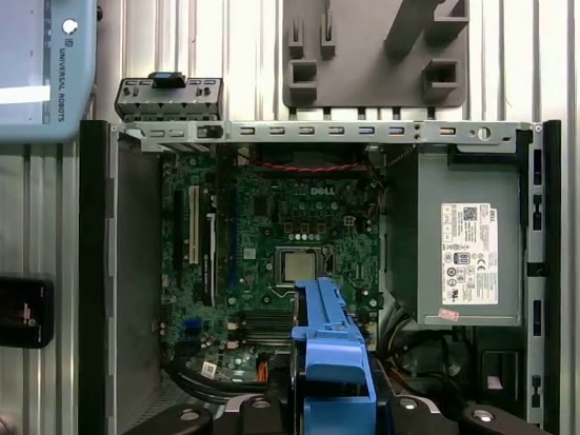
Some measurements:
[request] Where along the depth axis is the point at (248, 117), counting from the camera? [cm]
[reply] 48.1 centimetres
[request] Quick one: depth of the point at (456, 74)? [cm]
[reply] 42.4 centimetres
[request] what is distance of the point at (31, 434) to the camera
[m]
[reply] 0.504 metres
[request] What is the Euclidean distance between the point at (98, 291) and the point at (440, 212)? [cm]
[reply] 26.7 centimetres
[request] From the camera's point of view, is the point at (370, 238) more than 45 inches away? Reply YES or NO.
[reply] NO
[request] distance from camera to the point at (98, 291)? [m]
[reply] 0.318 metres
